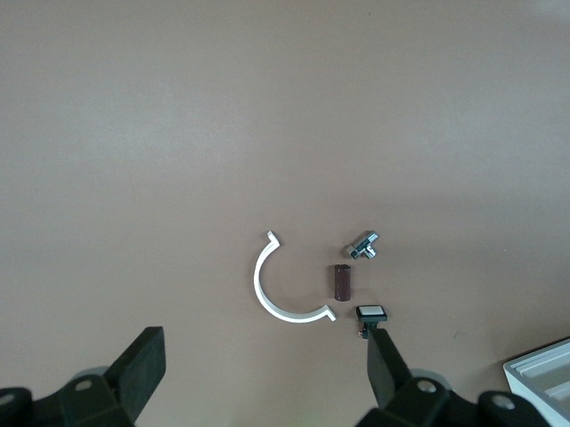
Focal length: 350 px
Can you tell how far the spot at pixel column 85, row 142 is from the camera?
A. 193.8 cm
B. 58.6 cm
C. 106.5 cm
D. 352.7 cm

B

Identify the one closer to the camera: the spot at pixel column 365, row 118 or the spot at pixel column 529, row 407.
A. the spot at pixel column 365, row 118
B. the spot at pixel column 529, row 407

B

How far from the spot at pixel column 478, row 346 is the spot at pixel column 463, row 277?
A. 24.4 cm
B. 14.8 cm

B

